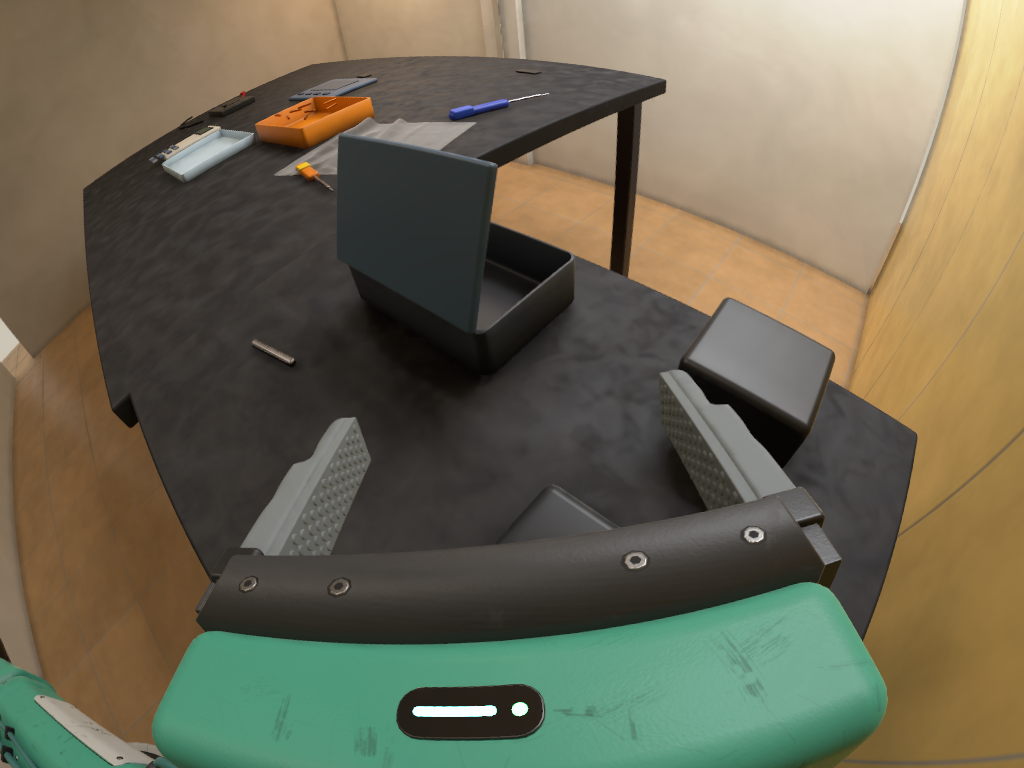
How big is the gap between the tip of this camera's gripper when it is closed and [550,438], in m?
0.16

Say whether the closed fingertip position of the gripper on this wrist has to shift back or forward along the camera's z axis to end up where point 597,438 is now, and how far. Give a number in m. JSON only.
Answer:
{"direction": "forward", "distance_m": 0.148}

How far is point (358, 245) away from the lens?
355 millimetres

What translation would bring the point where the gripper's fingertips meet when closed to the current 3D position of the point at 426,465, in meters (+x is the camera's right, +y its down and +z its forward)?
(-0.058, 0.044, 0.146)

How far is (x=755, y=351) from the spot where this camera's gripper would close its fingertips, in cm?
17.8

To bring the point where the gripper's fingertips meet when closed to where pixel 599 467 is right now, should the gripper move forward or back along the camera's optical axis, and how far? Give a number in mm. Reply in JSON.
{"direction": "forward", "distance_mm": 134}

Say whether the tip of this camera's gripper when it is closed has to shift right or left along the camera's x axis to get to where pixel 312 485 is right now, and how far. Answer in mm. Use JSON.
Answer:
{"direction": "left", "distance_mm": 58}

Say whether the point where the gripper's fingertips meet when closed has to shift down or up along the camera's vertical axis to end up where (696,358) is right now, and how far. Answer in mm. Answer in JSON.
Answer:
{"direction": "up", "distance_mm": 28}

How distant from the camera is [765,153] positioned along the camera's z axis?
1.42 m

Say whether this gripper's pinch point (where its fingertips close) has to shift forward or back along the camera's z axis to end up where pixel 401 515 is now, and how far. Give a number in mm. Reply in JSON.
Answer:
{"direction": "forward", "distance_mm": 122}

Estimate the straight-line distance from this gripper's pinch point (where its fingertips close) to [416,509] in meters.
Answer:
0.15

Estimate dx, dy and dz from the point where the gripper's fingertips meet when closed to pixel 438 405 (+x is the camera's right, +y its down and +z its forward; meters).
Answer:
(-0.054, 0.003, 0.178)

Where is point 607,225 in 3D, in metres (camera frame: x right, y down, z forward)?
(0.399, -0.662, 1.806)

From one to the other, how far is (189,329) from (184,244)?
274 mm

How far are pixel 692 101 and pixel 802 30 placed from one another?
0.56 m

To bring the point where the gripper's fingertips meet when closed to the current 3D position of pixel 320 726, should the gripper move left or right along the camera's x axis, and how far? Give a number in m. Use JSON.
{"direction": "left", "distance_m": 0.024}

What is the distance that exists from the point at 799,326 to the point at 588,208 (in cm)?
102.9

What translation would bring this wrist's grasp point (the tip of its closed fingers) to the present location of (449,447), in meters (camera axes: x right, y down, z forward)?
(-0.042, 0.032, 0.154)

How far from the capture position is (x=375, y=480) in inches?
12.00

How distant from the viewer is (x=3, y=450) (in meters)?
1.22
